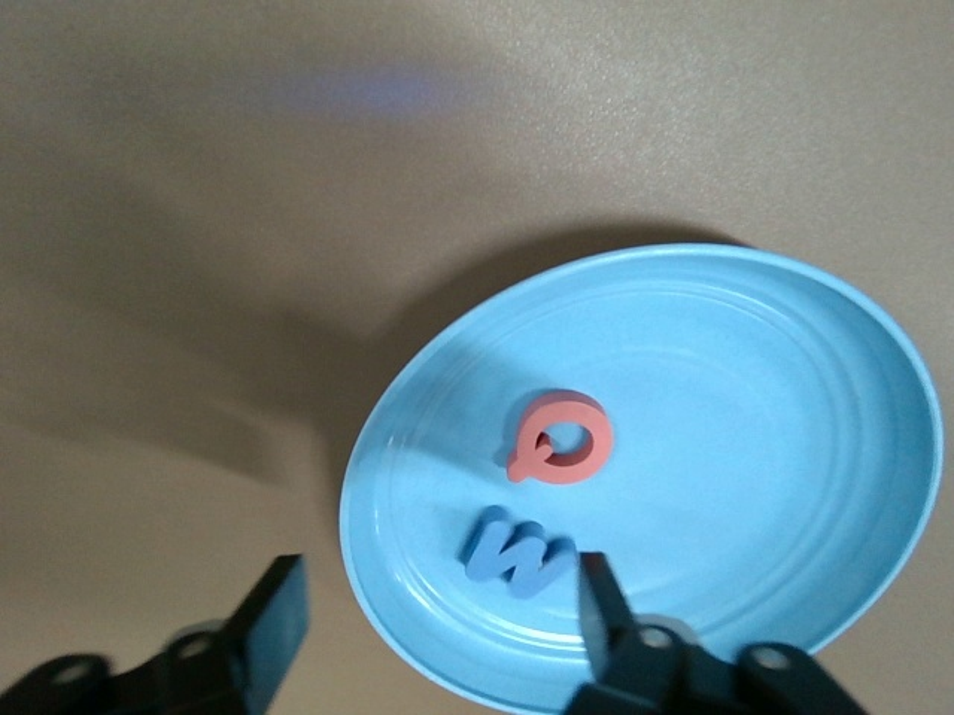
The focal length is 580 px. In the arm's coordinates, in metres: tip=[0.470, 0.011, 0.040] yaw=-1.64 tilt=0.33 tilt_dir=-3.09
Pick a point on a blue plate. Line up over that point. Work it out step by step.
Blue plate: pixel (760, 499)
Going straight down, the gripper lands at: (443, 488)
Error right in the picture: about 0.114 m
Error up in the picture: about -0.011 m
Picture right, in the arm's axes = (cos(yaw), sin(yaw)) = (cos(-1.64), sin(-1.64)) = (-0.069, -0.998)
Picture up, in the arm's axes = (-sin(yaw), cos(yaw)) = (0.998, -0.069)
Move = error right * picture right + error up * picture up = 0.114 * (-0.069, -0.998) + (-0.011) * (0.998, -0.069) = (-0.019, -0.113) m
New position = tip + move = (0.470, 0.011) + (-0.019, -0.113) = (0.451, -0.102) m
Length of the move = sqrt((-0.019)^2 + (-0.113)^2) = 0.115 m
Lined up before the move (within 0.02 m)? 0.115 >= 0.02, so no
